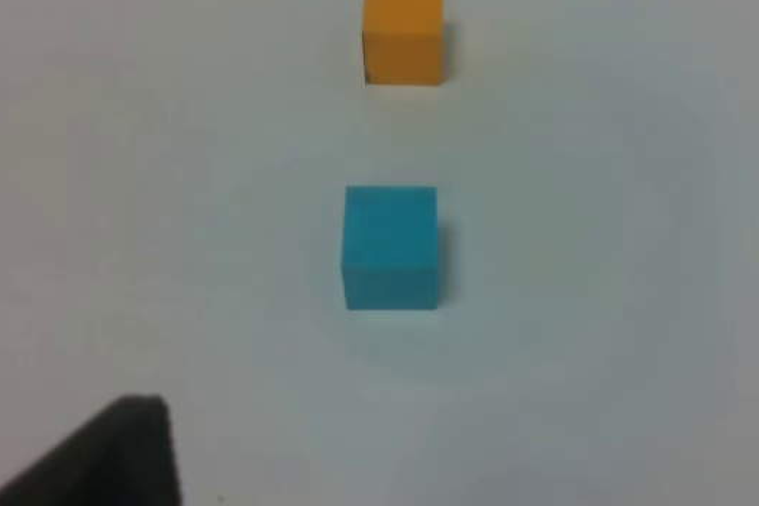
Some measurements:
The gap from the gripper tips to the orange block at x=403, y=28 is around 0.355 m.
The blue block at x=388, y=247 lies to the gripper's left.
